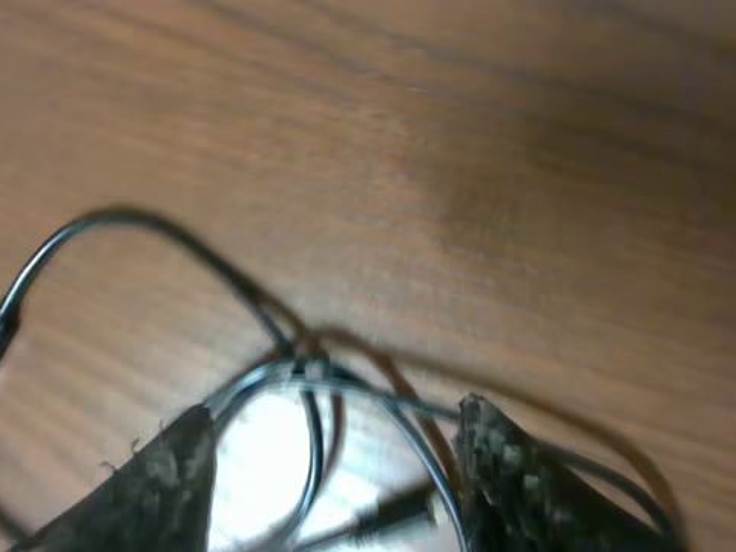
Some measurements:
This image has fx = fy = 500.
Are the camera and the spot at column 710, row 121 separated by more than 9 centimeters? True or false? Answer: True.
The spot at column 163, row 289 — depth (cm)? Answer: 19.2
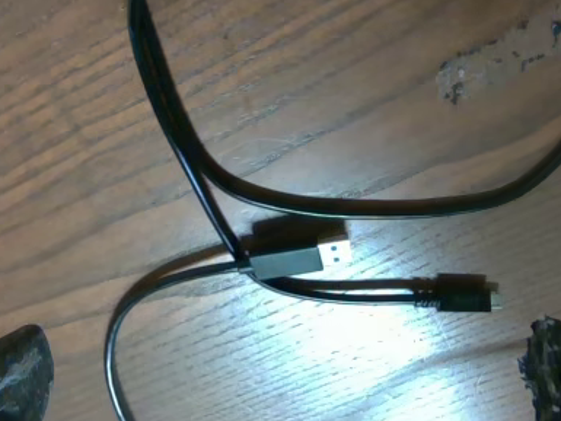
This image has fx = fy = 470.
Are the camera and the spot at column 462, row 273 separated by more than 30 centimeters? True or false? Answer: False.
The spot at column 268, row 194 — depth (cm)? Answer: 18.9
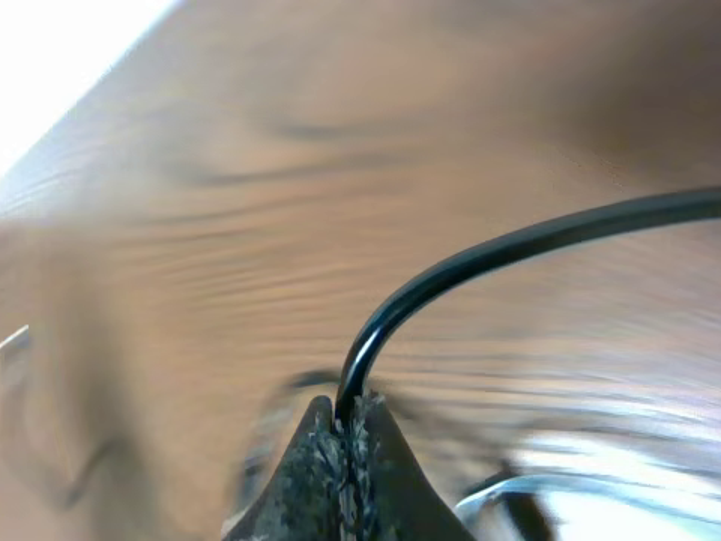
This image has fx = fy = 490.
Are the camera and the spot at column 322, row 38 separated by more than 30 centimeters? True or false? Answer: False.
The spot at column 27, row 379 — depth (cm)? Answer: 45.9
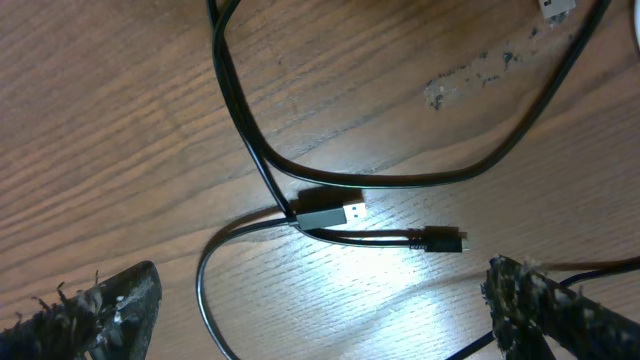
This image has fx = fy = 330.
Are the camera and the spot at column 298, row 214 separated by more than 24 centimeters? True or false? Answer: False.
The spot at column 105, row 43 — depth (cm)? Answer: 16.8
